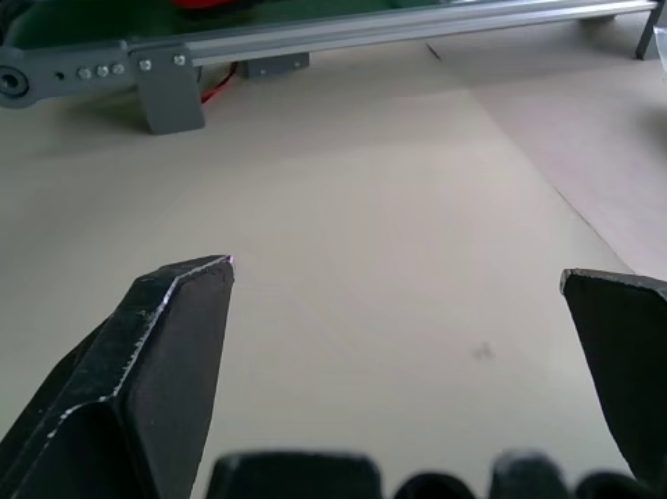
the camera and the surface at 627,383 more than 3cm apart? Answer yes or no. Yes.
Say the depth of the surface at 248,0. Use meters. That's 0.344m.
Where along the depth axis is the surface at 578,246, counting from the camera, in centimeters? 33.0cm.
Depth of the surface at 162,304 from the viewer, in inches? It's roughly 2.9in from the lens.
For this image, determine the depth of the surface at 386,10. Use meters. 0.397m, roughly.
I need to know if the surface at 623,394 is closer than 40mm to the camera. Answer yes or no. No.
